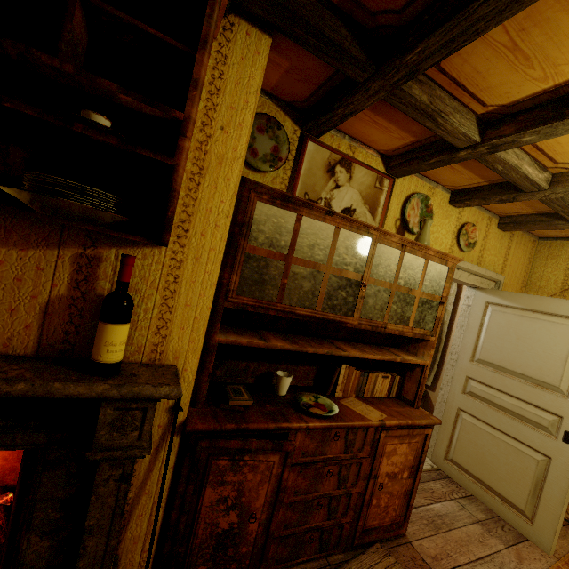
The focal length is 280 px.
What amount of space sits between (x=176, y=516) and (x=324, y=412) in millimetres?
945

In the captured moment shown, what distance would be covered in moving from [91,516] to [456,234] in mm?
3392

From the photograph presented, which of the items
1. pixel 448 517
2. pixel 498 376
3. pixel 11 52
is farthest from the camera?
pixel 498 376

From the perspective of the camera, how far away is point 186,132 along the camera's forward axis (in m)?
0.96

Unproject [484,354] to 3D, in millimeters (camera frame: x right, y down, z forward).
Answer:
(2133, 743, 3027)

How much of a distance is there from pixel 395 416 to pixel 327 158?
6.43ft

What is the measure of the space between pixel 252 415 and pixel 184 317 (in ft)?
2.28

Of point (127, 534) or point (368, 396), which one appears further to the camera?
point (368, 396)

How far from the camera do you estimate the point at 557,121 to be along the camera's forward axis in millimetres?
1392

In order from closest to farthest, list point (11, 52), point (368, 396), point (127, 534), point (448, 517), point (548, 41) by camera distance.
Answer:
1. point (11, 52)
2. point (548, 41)
3. point (127, 534)
4. point (368, 396)
5. point (448, 517)

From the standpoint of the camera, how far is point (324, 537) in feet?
6.16

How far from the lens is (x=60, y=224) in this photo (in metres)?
1.09

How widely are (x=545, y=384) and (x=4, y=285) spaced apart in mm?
3802

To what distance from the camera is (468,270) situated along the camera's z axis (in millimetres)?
2967

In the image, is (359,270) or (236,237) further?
(359,270)

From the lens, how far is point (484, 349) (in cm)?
304

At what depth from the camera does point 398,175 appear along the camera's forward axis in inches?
95.0

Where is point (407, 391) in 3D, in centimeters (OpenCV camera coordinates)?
(103, 90, 238)

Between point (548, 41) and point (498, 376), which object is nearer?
point (548, 41)

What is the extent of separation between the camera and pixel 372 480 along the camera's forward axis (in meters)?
1.96

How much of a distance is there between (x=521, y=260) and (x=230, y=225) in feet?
12.1

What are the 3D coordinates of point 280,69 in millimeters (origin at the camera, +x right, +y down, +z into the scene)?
(-23, -1257, 1666)

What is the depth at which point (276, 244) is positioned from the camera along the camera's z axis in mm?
1582
